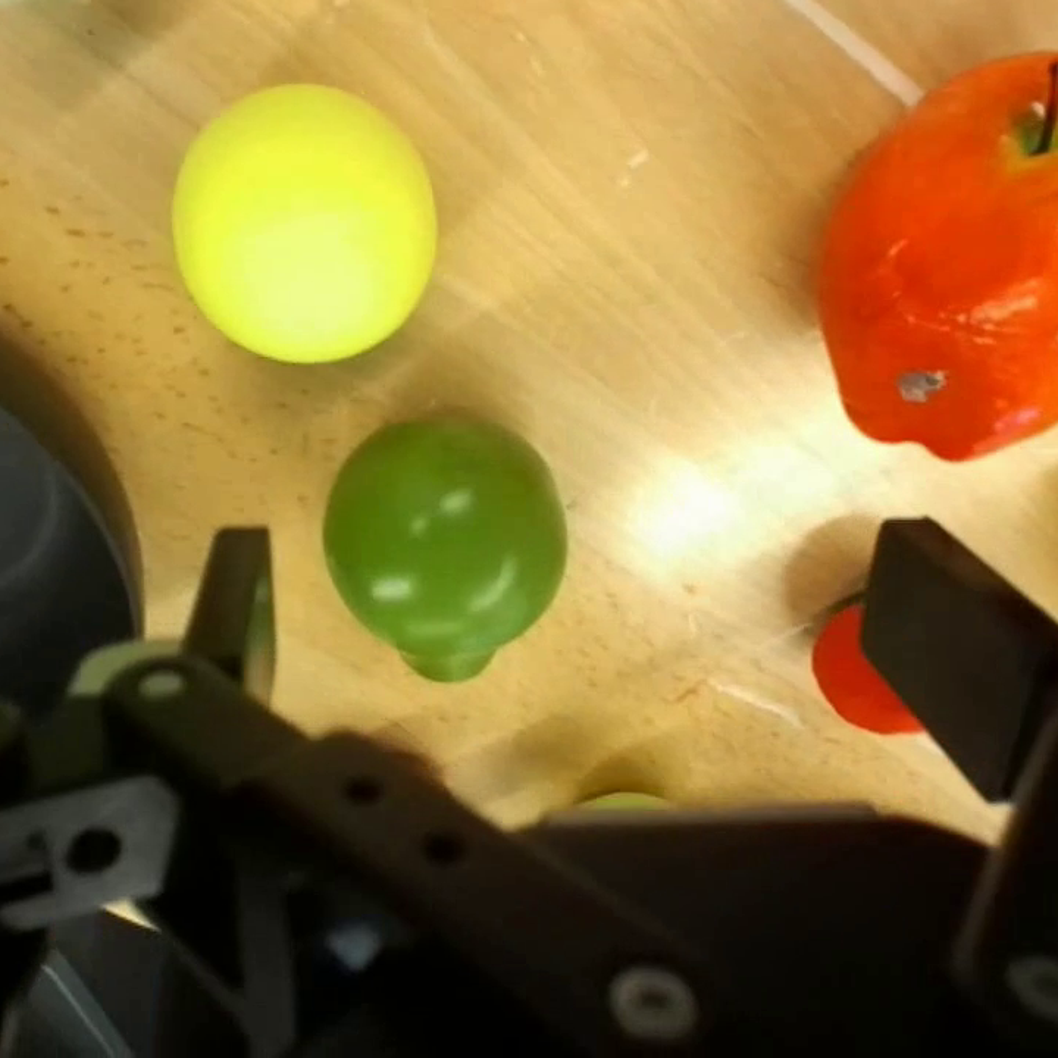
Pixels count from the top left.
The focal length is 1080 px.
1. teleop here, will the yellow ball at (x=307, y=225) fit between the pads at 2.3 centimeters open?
No.
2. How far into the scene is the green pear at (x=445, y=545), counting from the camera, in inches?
The depth of the green pear at (x=445, y=545) is 10.0 inches.
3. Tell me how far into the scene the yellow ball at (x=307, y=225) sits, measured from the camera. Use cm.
The yellow ball at (x=307, y=225) is at a depth of 20.5 centimeters.
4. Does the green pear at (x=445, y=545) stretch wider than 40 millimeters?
Yes.
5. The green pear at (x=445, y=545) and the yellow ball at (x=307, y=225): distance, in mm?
A string stretched from the green pear at (x=445, y=545) to the yellow ball at (x=307, y=225) would measure 84 millimeters.
